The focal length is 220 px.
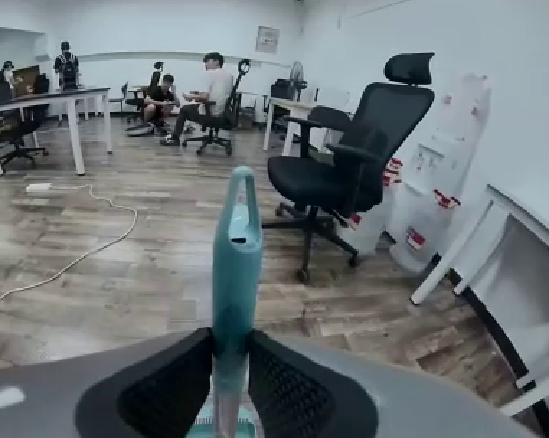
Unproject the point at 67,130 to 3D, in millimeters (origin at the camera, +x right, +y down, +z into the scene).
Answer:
(-3565, -1654, 2629)

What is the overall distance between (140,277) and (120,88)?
16.506 feet

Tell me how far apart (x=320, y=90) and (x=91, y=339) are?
2.931m

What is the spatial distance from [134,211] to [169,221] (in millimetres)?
275

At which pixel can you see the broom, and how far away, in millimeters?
(239, 239), 93 millimeters

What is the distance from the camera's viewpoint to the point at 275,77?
4.390m

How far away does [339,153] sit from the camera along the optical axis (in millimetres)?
802

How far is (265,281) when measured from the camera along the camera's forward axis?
1064 mm

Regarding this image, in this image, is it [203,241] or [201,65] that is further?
[201,65]

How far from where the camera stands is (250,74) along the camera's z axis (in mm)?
4239

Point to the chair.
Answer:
(347, 159)

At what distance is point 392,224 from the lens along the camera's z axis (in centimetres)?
171.3

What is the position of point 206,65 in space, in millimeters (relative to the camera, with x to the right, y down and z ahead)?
(-723, -1821, 2179)

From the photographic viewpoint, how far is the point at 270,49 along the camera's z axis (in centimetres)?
402.0

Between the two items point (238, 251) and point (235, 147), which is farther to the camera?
point (235, 147)

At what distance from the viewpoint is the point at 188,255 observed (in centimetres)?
108.0

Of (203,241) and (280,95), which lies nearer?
(203,241)

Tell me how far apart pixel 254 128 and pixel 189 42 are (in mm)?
2297

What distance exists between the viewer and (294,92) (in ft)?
11.902
